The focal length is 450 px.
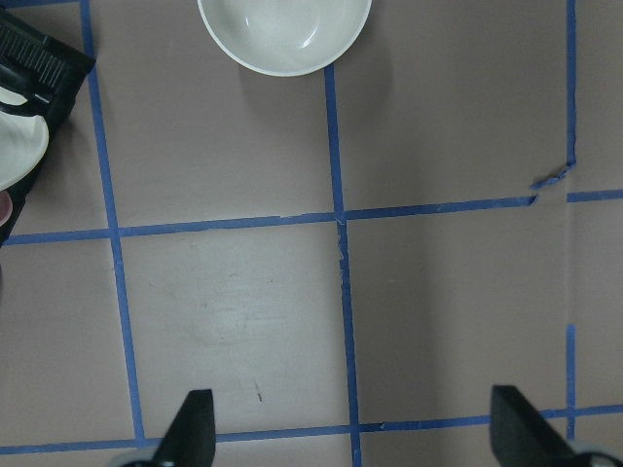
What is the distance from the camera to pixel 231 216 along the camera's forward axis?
18.58 inches

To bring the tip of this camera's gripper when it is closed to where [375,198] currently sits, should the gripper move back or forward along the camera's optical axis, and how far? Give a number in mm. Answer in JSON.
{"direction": "forward", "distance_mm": 309}

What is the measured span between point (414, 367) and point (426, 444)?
0.304 ft

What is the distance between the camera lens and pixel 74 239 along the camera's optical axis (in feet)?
1.562

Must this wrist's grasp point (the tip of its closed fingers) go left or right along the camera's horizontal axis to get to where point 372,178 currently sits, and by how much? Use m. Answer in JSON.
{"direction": "right", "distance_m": 0.047}

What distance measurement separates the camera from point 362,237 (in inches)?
18.69

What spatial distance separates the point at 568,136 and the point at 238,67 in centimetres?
34.4

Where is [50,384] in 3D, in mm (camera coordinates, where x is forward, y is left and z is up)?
(497, 294, -169)

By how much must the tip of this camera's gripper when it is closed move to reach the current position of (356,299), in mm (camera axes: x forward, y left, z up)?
(323, -32, -13)

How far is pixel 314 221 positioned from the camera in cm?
47.2

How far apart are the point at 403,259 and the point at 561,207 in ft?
0.563

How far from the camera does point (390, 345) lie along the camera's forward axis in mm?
490

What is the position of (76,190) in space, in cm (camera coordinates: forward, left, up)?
(47.0, 25.0, 4.4)

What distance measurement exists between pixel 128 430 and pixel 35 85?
376mm

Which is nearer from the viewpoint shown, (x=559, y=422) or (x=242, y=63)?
(x=242, y=63)

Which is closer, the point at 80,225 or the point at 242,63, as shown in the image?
the point at 242,63

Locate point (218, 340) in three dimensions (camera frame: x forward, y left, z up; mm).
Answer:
(490, 106, -117)

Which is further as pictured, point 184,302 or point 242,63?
point 184,302

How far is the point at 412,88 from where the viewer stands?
0.455 metres

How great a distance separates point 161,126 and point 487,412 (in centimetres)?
46.7

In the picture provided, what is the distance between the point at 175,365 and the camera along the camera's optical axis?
1.619ft

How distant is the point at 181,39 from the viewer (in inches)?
17.70

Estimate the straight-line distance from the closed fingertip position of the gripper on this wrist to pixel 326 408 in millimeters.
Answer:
366

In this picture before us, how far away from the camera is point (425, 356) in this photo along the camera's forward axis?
1.612 ft

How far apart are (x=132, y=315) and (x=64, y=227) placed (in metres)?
0.118
